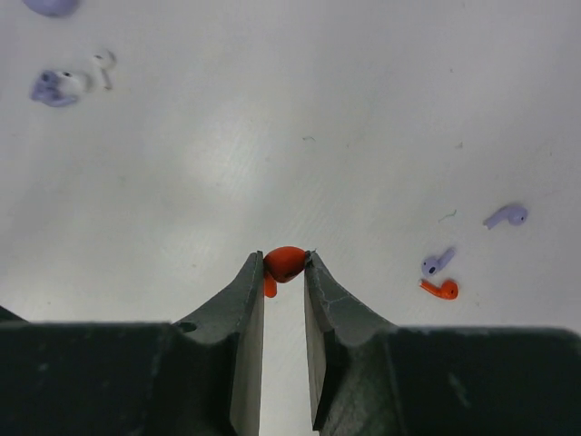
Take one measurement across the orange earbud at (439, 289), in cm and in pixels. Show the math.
Physical size: about 2.8 cm
Edge pixels: (424, 289), (457, 289)
Size in the image = 457 - 424 = 33 px
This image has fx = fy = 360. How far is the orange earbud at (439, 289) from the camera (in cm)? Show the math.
Depth = focal length * physical size / size in the image = 360 * 2.8 / 33 = 30.5 cm
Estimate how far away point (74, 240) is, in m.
0.349
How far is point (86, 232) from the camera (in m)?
0.346
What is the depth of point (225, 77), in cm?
30.5
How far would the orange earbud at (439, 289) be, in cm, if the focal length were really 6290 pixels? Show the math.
Depth = focal length * physical size / size in the image = 6290 * 2.8 / 33 = 533.7 cm
